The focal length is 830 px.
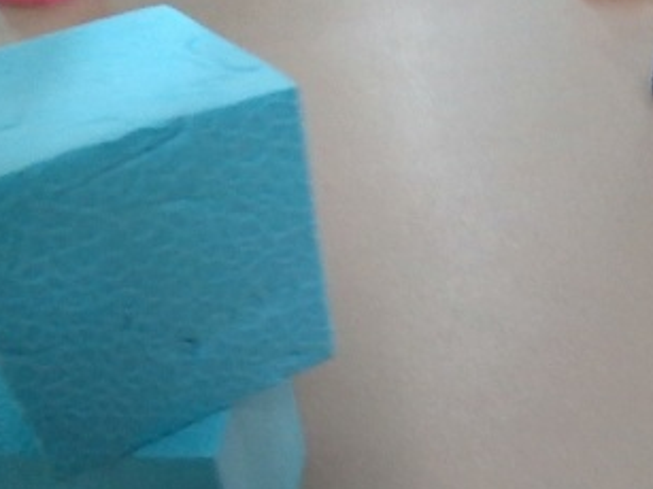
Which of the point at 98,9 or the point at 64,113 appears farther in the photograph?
the point at 98,9

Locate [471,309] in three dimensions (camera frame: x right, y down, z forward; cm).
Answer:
(5.1, 2.3, 28.4)

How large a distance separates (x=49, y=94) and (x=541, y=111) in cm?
30.8

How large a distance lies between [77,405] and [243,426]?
1.45 inches

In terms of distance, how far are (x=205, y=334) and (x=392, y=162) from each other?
0.242 m

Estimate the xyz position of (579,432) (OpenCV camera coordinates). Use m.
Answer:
(0.073, 0.054, 0.229)

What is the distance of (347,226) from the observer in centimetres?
34.0

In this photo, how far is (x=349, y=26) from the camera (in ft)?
1.811

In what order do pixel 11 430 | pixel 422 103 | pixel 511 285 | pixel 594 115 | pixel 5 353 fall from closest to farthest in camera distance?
pixel 5 353
pixel 11 430
pixel 511 285
pixel 594 115
pixel 422 103

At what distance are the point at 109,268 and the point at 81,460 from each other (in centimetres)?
4.1

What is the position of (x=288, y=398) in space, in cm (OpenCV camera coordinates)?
(-0.9, 3.9, 20.6)

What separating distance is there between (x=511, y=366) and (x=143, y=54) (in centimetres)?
15.2

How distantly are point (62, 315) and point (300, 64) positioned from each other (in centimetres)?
38.1

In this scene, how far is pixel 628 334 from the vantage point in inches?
10.34

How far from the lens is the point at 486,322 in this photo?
277 mm

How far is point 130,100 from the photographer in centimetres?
14.3

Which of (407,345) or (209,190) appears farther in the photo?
(407,345)

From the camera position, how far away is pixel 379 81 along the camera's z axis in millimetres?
467

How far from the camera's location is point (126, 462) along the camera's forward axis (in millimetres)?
158

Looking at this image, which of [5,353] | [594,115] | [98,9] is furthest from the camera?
[98,9]

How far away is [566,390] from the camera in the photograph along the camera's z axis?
244 millimetres

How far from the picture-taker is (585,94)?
424 mm

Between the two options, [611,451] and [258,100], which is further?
[611,451]
